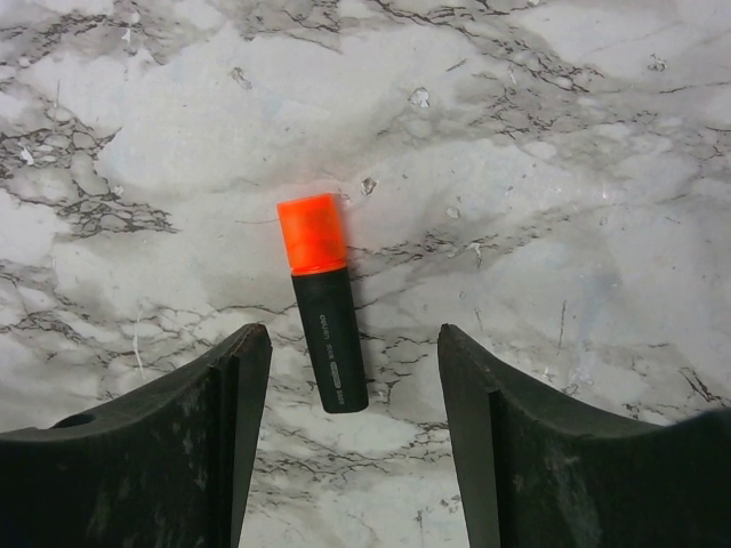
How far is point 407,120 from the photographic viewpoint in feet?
0.669

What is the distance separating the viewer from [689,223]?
19.4 cm

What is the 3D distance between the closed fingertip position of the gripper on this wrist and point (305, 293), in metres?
0.067

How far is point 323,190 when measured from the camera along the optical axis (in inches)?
8.50

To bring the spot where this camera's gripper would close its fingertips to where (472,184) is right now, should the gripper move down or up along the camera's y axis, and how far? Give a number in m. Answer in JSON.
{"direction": "up", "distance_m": 0.062}

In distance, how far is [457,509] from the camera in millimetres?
238

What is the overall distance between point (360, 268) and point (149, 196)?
116 millimetres

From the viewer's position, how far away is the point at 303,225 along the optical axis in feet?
0.670

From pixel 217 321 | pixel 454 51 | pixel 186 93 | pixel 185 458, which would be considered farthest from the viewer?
pixel 217 321

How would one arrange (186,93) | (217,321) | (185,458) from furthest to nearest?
(217,321)
(186,93)
(185,458)

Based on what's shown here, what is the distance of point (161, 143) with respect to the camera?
22.4 centimetres

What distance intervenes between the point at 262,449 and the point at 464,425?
174 mm

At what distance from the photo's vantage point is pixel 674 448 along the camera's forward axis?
0.124ft

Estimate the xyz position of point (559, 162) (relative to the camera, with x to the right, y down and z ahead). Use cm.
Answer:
(8.4, -5.1, 19.7)

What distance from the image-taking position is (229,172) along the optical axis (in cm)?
22.2

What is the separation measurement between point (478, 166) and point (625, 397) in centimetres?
13.1

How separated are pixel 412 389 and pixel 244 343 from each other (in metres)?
0.127

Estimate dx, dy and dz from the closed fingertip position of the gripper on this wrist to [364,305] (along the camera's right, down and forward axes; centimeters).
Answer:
(0.4, -0.5, 7.5)

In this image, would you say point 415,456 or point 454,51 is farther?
point 415,456

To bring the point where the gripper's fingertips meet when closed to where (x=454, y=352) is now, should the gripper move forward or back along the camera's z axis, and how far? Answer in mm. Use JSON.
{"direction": "back", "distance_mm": 26}

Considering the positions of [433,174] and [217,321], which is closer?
[433,174]

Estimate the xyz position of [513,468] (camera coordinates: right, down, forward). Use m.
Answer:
(0.023, 0.030, 0.070)

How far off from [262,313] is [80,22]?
17.0 centimetres

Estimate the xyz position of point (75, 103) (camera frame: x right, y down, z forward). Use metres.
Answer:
(-0.150, -0.089, 0.227)

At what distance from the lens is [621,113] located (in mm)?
190

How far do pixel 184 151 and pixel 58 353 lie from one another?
0.144 metres
